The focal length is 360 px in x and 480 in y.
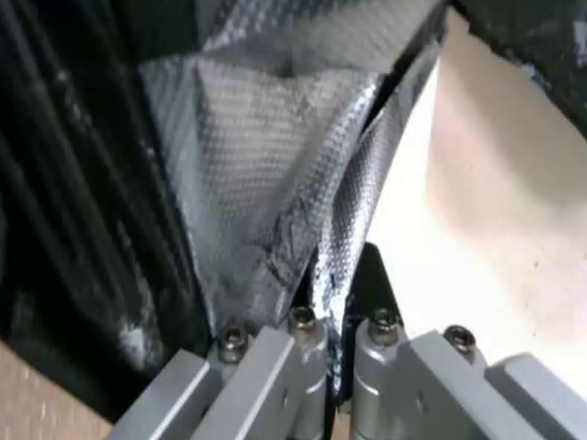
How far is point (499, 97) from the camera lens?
37.3cm

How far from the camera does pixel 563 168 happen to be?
0.345 m

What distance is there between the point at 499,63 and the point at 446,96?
6.3 centimetres

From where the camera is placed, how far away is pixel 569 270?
1.187ft

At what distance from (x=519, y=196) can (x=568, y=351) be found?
13.7 centimetres

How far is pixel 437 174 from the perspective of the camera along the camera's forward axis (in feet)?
1.478

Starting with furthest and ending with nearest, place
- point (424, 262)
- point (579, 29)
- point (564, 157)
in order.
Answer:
point (424, 262) → point (564, 157) → point (579, 29)

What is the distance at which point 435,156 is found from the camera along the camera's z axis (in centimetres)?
44.6

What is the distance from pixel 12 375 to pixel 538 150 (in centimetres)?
63.8

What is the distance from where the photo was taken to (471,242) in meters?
0.438

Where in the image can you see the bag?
[261,153]

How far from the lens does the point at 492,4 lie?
0.289 m

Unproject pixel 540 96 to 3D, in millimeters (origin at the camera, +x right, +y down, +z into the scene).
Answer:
(243, -92, 344)

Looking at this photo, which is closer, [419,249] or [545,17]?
[545,17]

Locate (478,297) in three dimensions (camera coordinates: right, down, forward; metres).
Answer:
(0.235, 0.075, 0.450)

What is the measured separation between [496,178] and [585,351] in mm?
162

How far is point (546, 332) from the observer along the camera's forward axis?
1.292 feet

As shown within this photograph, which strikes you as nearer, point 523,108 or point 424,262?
point 523,108
